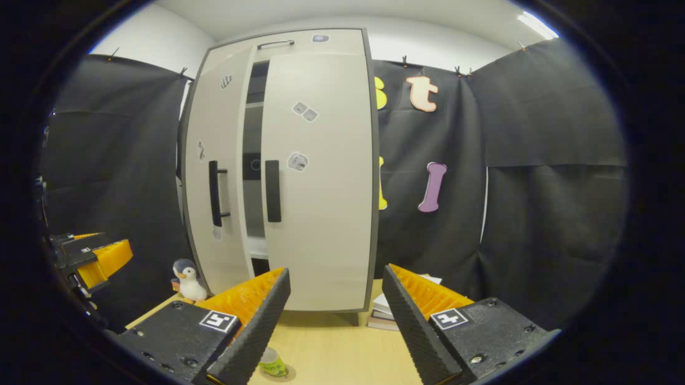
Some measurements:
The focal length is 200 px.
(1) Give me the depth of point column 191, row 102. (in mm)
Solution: Maybe 364 millimetres.
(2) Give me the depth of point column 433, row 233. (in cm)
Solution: Roughly 97.9 centimetres from the viewpoint.
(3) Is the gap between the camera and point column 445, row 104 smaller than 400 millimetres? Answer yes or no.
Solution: No
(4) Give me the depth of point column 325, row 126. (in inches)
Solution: It's about 15.6 inches away.
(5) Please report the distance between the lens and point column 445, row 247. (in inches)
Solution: Depth: 38.5 inches.
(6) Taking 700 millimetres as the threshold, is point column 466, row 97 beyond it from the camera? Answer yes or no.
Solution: Yes
